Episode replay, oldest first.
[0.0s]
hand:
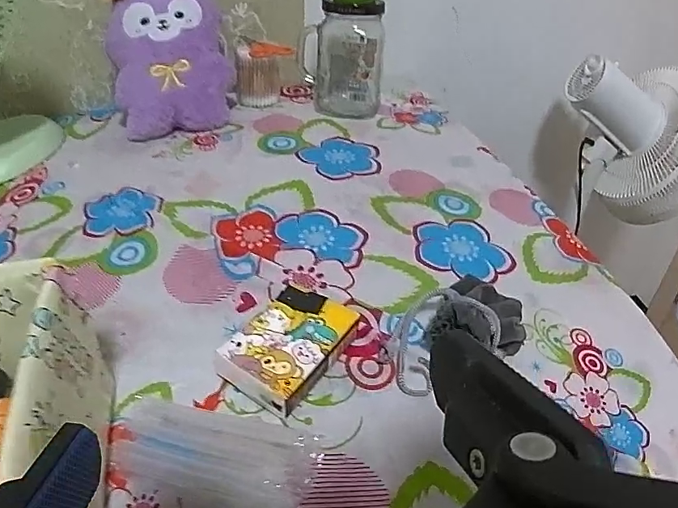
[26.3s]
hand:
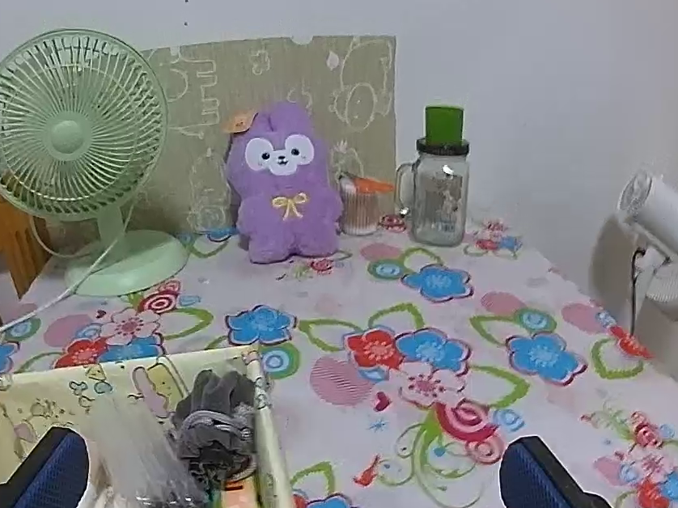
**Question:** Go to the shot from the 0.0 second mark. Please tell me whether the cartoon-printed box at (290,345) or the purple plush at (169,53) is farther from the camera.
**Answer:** In terms of distance to the camera, between the cartoon-printed box at (290,345) and the purple plush at (169,53) the larger belongs to the purple plush.

